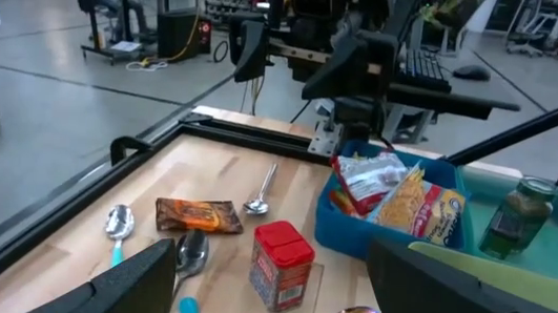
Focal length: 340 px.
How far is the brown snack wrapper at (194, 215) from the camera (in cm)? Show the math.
Real size ≈ 12.0 cm
Endpoints: (156, 214), (236, 217)
Size in pixels = √((236 - 156)² + (217 - 214)²) = 80 px
Distance from the camera = focal length · real size / size in pixels = 340 · 12.0 / 80 = 51.0 cm
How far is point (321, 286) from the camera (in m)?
0.423
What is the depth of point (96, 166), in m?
2.353
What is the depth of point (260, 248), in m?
0.371
